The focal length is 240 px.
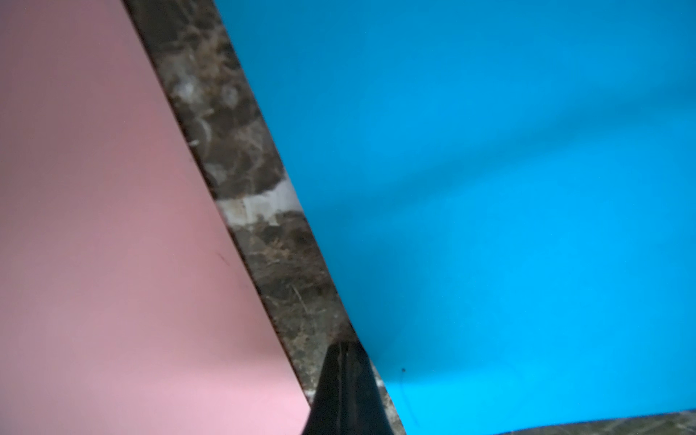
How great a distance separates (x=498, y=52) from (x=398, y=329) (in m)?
0.080

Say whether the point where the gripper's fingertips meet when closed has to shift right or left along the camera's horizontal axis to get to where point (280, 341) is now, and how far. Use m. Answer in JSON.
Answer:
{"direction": "left", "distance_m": 0.025}

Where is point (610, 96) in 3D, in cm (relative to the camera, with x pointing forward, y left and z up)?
(5.5, -6.1, 2.6)

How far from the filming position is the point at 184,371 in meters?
0.105

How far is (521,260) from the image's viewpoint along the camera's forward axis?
7.1 centimetres

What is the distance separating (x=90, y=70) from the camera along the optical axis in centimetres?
6.6

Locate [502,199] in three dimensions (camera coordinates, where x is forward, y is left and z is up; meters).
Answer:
(0.065, -0.042, 0.005)

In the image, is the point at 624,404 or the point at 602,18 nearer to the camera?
the point at 602,18

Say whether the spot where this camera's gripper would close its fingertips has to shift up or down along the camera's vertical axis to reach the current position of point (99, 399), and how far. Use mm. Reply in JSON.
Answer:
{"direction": "down", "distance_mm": 31}

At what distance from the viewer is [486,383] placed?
0.298ft

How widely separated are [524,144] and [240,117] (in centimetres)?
7.4

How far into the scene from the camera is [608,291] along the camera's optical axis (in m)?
0.072

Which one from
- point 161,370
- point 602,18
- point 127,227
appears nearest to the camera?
point 602,18

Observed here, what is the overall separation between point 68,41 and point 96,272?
0.069 meters

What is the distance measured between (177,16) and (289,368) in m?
0.114

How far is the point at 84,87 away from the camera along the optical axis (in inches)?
2.65

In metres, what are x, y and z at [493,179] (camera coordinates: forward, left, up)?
(0.064, -0.039, 0.009)

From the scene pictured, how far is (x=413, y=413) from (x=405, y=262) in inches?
2.64

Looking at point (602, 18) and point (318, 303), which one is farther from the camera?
point (318, 303)

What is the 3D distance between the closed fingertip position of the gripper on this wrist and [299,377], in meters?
0.024

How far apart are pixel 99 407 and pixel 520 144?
202 millimetres

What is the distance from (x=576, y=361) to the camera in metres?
0.083

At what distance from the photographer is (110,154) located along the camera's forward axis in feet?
0.240

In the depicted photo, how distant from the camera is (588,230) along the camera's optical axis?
6.6cm

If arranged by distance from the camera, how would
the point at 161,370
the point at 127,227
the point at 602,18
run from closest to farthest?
the point at 602,18 → the point at 127,227 → the point at 161,370

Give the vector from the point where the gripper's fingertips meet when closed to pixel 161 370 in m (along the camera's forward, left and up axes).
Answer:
(0.011, 0.080, -0.012)

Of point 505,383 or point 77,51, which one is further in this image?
point 505,383
